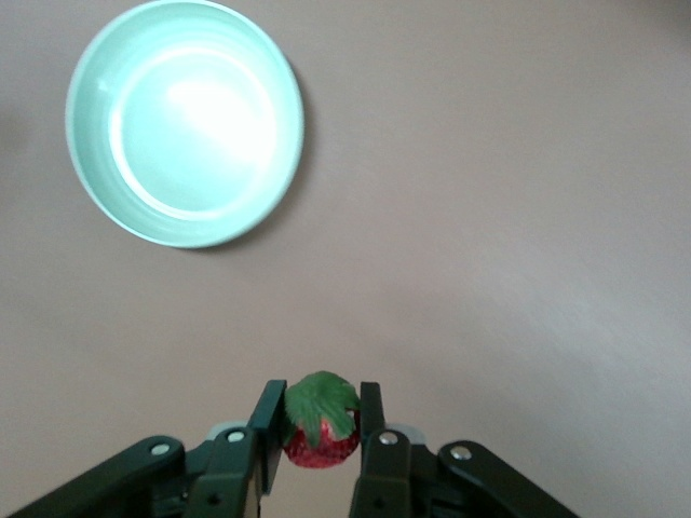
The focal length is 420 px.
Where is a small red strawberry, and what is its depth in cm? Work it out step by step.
Pixel: (322, 404)
Opposite edges: (321, 371), (321, 467)
Apparent size = 467 - 371 = 96 px
Real size ≈ 3.1 cm
Distance from the camera = focal length * real size / apparent size = 420 * 3.1 / 96 = 13.6 cm
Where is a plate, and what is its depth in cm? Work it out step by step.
Pixel: (186, 123)
Opposite edges: (66, 124), (302, 124)
Apparent size = 302 - 66 = 236 px
Real size ≈ 19.9 cm
Distance from the camera = focal length * real size / apparent size = 420 * 19.9 / 236 = 35.4 cm
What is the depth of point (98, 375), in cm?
39.4
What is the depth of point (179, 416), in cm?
39.1
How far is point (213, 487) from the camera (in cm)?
8.9
